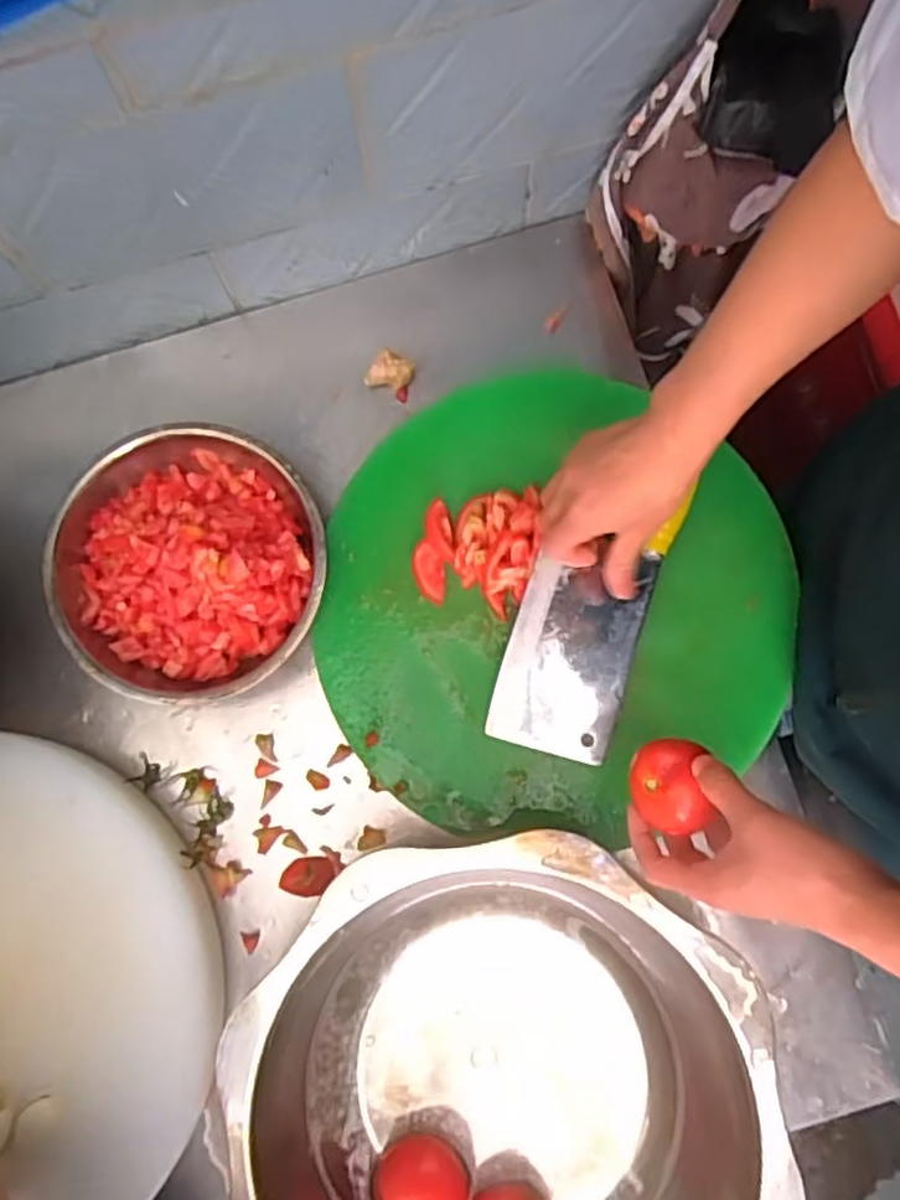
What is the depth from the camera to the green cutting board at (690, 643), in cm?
64.1
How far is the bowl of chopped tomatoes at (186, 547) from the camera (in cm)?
67.5
